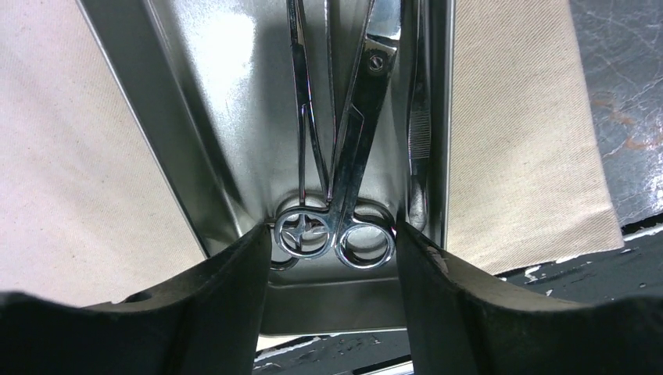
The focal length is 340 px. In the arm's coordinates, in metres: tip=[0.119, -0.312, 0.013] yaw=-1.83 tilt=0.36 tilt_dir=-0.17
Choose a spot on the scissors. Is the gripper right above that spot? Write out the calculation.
Scissors: at (332, 220)
Spot straight below the gripper: (332, 230)
Error right in the image ≈ 0.000 m
Error up in the image ≈ 0.007 m
Image right, in the arm's axes = (cos(yaw), sin(yaw)) = (cos(-1.83), sin(-1.83)) = (-0.256, -0.967)
Image up, in the arm's axes = (-sin(yaw), cos(yaw)) = (0.967, -0.256)
Move = error right × image right + error up × image up = 0.000 × (-0.256, -0.967) + 0.007 × (0.967, -0.256) = (0.007, -0.002) m
Target = tip + move = (0.119, -0.312) + (0.007, -0.002) = (0.126, -0.314) m
Distance to move = √(0.007² + (-0.002)²) = 0.007 m
Lined up (within 0.02 m)? 0.007 < 0.02, so yes
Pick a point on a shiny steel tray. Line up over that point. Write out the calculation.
Shiny steel tray: at (196, 52)
Spot straight below the gripper: (332, 230)
Error right in the image ≈ -0.044 m
Error up in the image ≈ 0.074 m
Image right, in the arm's axes = (cos(yaw), sin(yaw)) = (cos(-1.83), sin(-1.83)) = (-0.256, -0.967)
Image up, in the arm's axes = (-sin(yaw), cos(yaw)) = (0.967, -0.256)
Move = error right × image right + error up × image up = -0.044 × (-0.256, -0.967) + 0.074 × (0.967, -0.256) = (0.083, 0.024) m
Target = tip + move = (0.119, -0.312) + (0.083, 0.024) = (0.202, -0.288) m
Distance to move = √(0.083² + 0.024²) = 0.086 m
Lined up before the move (within 0.02 m)? 0.086 ≥ 0.02, so no
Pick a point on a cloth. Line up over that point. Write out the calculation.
Cloth: at (98, 241)
Spot straight below the gripper: (332, 230)
Error right in the image ≈ -0.111 m
Error up in the image ≈ -0.010 m
Image right, in the arm's axes = (cos(yaw), sin(yaw)) = (cos(-1.83), sin(-1.83)) = (-0.256, -0.967)
Image up, in the arm's axes = (-sin(yaw), cos(yaw)) = (0.967, -0.256)
Move = error right × image right + error up × image up = -0.111 × (-0.256, -0.967) + (-0.010) × (0.967, -0.256) = (0.019, 0.110) m
Target = tip + move = (0.119, -0.312) + (0.019, 0.110) = (0.138, -0.202) m
Distance to move = √(0.019² + 0.110²) = 0.112 m
Lined up before the move (within 0.02 m)? 0.112 ≥ 0.02, so no
